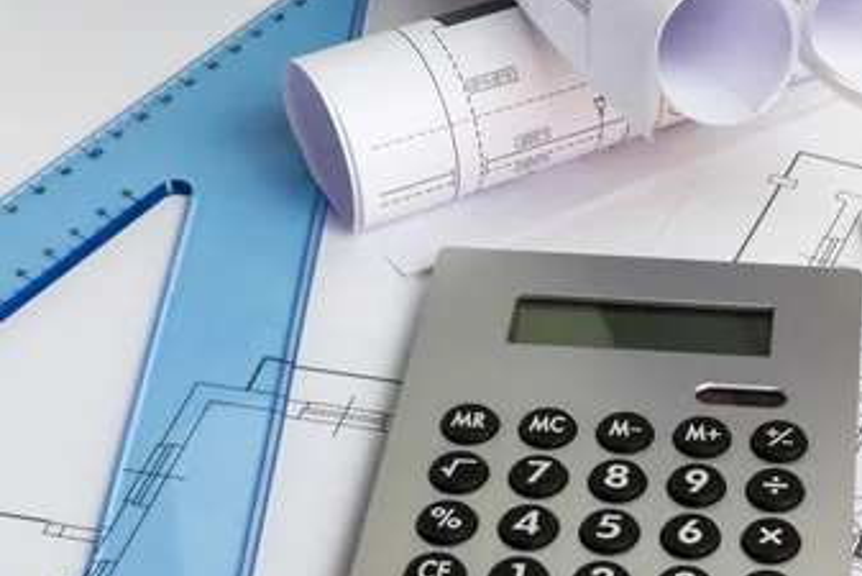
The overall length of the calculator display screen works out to 8 centimeters.
